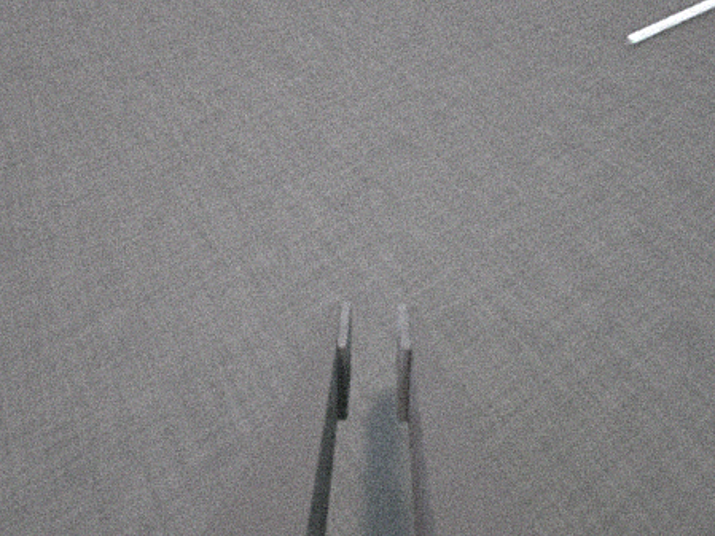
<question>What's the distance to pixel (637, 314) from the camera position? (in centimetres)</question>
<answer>14.8</answer>
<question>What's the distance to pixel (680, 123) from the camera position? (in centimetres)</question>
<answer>19.0</answer>
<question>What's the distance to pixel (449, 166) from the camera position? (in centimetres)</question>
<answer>19.2</answer>
